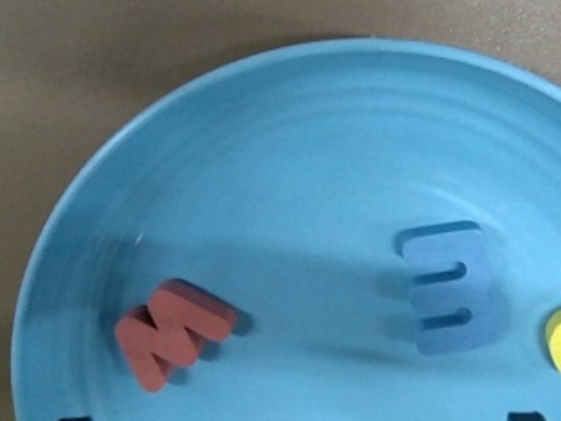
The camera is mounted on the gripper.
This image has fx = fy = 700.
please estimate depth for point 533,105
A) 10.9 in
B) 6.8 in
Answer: B)
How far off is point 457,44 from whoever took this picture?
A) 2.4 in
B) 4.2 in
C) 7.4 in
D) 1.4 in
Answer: C)
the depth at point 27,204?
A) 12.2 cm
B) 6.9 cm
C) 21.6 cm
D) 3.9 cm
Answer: C)
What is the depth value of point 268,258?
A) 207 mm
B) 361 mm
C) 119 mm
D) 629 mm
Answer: A)
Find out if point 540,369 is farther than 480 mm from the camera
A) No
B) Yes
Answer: A)
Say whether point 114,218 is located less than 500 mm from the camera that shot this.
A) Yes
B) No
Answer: A)
